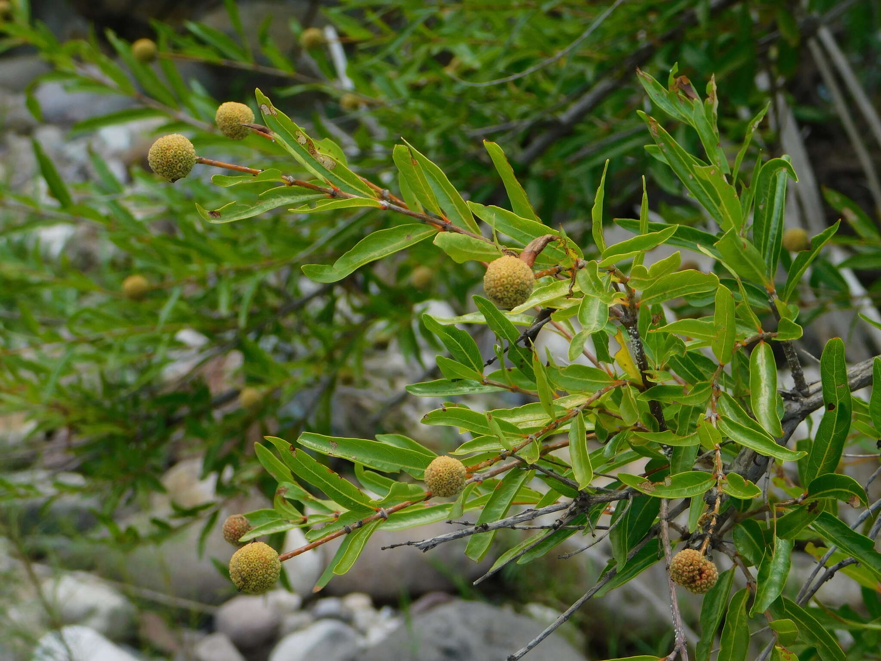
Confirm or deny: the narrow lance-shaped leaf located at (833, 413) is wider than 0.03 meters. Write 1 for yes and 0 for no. 0
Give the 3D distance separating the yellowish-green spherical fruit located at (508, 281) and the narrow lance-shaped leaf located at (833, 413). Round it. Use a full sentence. The Euclidean distance from the yellowish-green spherical fruit located at (508, 281) to the narrow lance-shaped leaf located at (833, 413) measures 0.17 meters.
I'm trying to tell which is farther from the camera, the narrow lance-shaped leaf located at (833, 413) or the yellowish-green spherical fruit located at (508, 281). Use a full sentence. Comparing how far the narrow lance-shaped leaf located at (833, 413) and the yellowish-green spherical fruit located at (508, 281) are from the camera, the farther is the narrow lance-shaped leaf.
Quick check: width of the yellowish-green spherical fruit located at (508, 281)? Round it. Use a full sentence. Width-wise, the yellowish-green spherical fruit located at (508, 281) comes in at 0.02 meters.
